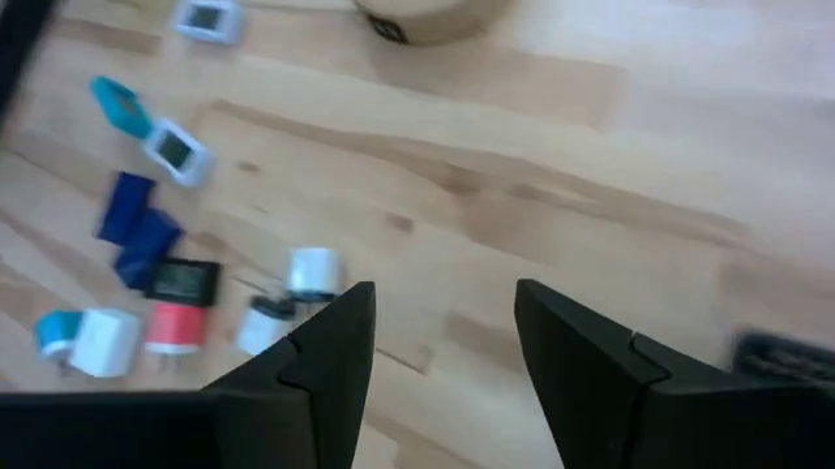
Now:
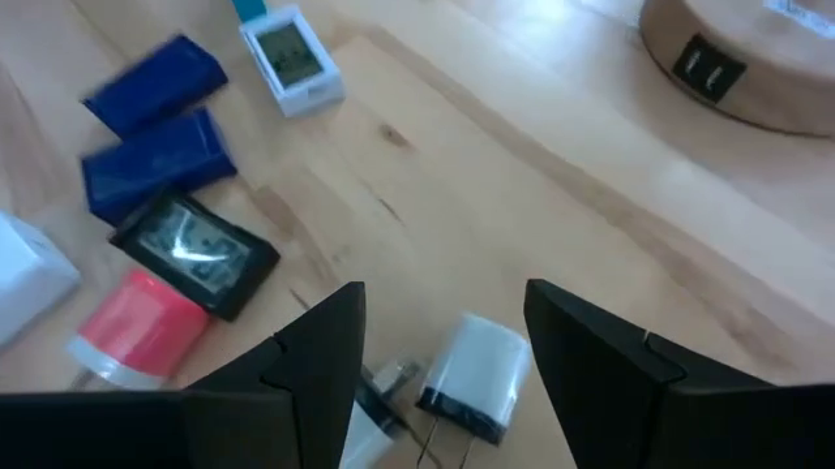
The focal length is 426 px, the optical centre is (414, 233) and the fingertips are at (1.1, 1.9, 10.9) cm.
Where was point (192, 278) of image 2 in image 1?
[185, 295]
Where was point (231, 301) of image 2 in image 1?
[205, 296]
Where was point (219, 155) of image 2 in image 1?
[169, 229]
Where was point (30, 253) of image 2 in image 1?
[114, 320]
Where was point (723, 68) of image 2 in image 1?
[391, 26]
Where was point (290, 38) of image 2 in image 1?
[173, 143]
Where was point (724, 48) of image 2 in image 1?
[380, 17]
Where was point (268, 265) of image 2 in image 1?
[215, 271]
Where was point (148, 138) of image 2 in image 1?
[134, 239]
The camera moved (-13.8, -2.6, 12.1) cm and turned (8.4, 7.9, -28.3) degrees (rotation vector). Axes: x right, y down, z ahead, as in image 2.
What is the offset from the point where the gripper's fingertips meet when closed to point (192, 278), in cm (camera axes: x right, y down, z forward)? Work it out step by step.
Same point in image 1: (185, 295)
Lens distortion: small
Without the rotation = (185, 295) rotated by (-8.4, -7.9, 28.3) degrees = (83, 221)
Shift in x = 83 - 192 = -109 px
Pixels from centre = 83 - 414 = -331 px
Depth = (focal length * move right - pixels from centre * move ahead) / shift = (426 * (-13.8) - (-331) * 12.1) / (-109) = (-5878.8 - (-4005.1)) / (-109) = -1873.7 / (-109) = 17.2 cm
Right of the camera = (x - centre x) * depth / focal length = (192 - 414) * 17.2 / 426 = -9.0 cm
Down from the camera = (y - centre y) * depth / focal length = (278 - 233) * 17.2 / 426 = 1.8 cm
Offset = (right, down, depth) - fingertips = (-9.0, 1.8, 17.2) - (1.1, 1.9, 10.9) = (-10.1, -0.1, 6.3) cm
Between the fingers? no
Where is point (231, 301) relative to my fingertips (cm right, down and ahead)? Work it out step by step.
Same point in image 1: (205, 296)
Lens distortion: small
Without the rotation = (205, 296) rotated by (-8.4, -7.9, 28.3) degrees = (103, 233)
Shift in x = 103 - 231 = -128 px
Pixels from centre = 103 - 414 = -311 px
Depth = (focal length * move right - pixels from centre * move ahead) / shift = (426 * (-13.8) - (-311) * 12.1) / (-128) = (-5878.8 - (-3763.1)) / (-128) = -2115.7 / (-128) = 16.5 cm
Right of the camera = (x - centre x) * depth / focal length = (231 - 414) * 16.5 / 426 = -7.1 cm
Down from the camera = (y - centre y) * depth / focal length = (301 - 233) * 16.5 / 426 = 2.6 cm
Offset = (right, down, depth) - fingertips = (-7.1, 2.6, 16.5) - (1.1, 1.9, 10.9) = (-8.2, 0.7, 5.6) cm
Between the fingers? no
